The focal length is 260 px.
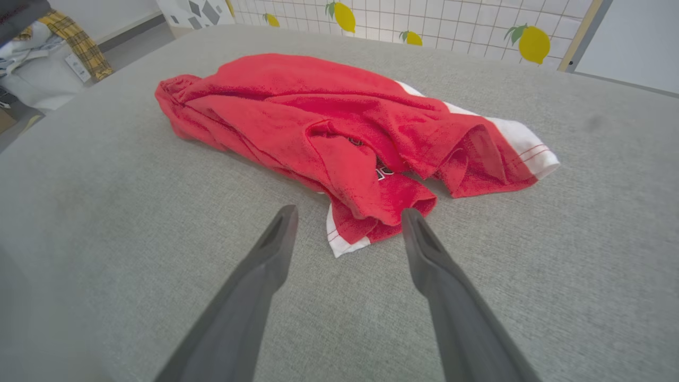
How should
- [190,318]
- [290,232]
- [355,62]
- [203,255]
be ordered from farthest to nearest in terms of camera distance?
[355,62] > [203,255] > [190,318] > [290,232]

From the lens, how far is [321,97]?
0.707 ft

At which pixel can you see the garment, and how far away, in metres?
[339,122], 0.207 metres

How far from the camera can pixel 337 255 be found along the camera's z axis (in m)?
0.186

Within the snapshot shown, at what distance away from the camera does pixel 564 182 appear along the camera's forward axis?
0.661 ft

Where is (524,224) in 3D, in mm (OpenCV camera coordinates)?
(130, 24, 184)

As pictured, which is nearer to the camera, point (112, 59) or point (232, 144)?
point (232, 144)

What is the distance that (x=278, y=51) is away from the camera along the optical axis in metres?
0.393

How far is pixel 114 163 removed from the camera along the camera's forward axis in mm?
278

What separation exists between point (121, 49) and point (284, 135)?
6.431 ft

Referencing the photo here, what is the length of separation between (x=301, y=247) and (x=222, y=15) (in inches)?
54.17

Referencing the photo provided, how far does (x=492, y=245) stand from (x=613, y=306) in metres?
0.072

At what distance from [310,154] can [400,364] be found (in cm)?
14.1

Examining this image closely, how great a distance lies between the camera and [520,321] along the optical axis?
0.151 m

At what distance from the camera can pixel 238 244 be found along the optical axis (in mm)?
203

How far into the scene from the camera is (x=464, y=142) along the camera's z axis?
19.2 centimetres

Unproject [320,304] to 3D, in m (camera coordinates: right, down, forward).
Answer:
(-0.012, 0.074, 0.171)

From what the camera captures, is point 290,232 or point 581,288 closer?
point 290,232
